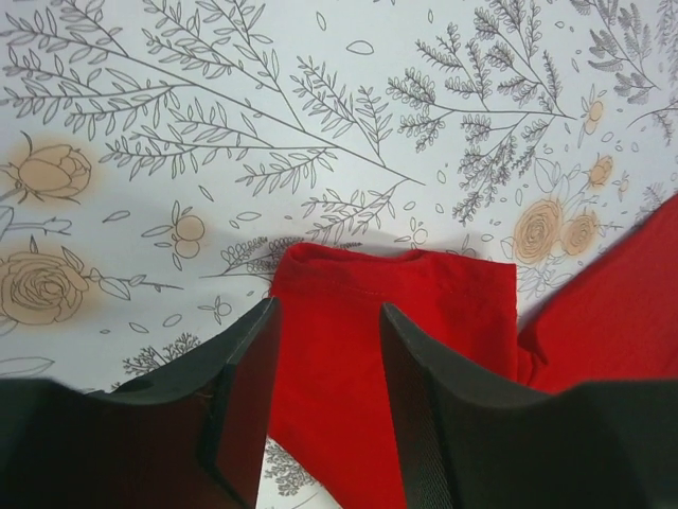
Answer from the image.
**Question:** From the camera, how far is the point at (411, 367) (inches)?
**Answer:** 3.5 in

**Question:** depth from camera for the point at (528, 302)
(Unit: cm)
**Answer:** 25.8 cm

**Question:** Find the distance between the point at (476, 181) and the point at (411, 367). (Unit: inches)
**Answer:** 5.6 in

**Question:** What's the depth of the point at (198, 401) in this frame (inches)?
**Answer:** 2.4 in

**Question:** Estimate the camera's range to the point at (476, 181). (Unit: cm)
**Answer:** 20.4 cm

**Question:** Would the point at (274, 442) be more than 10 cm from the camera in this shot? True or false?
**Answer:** true

